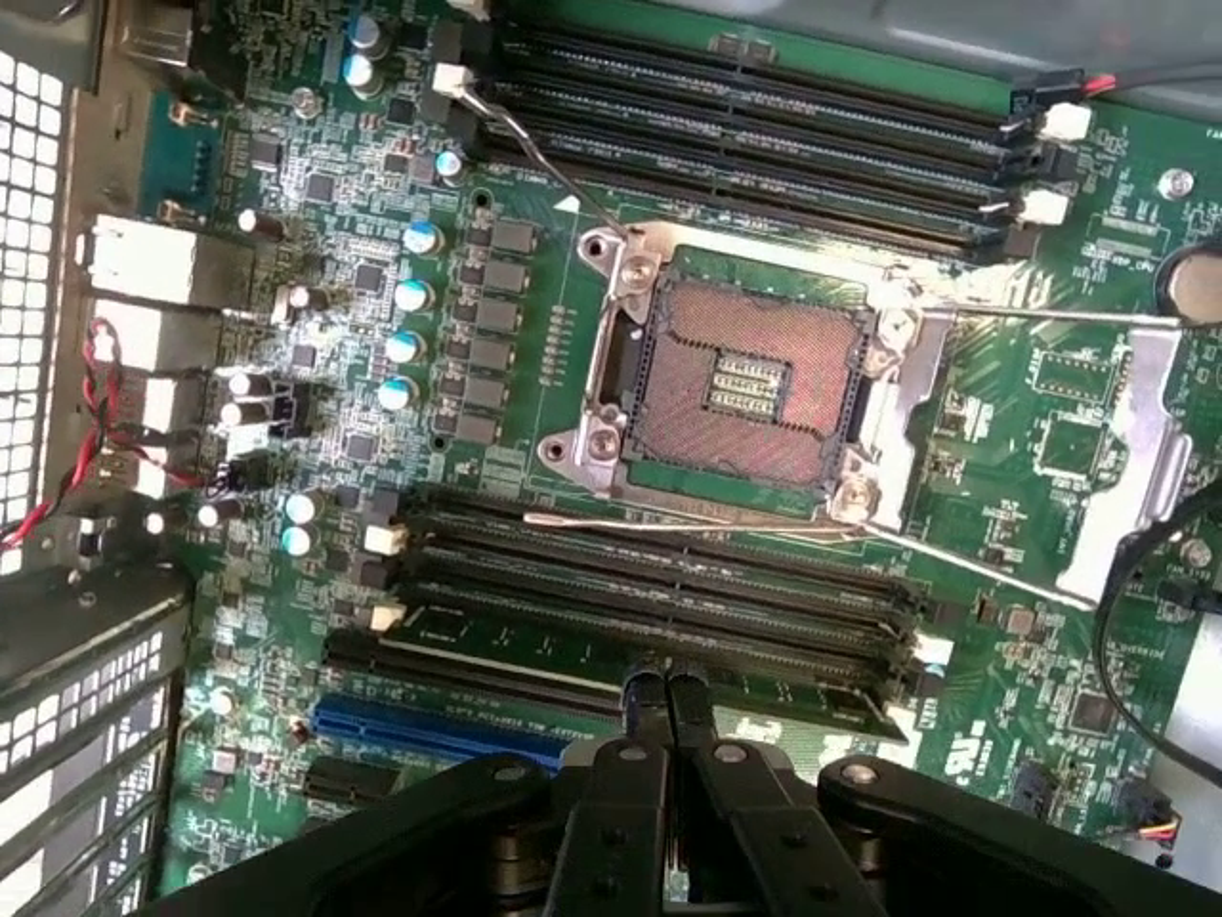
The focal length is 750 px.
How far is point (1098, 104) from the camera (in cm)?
19.1
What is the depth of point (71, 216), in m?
0.168
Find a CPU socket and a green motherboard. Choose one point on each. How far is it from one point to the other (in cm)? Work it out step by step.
CPU socket: pixel (739, 405), depth ~ 20.5 cm
Green motherboard: pixel (1020, 444), depth ~ 20.6 cm
Offset across the image ~ 7.9 cm
Depth offset = 20.6 - 20.5 = 0.1 cm
Total distance = sqrt(offset across the image**2 + depth offset**2) = sqrt(7.9**2 + 0.1**2) = 7.9 cm
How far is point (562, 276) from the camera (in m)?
0.202
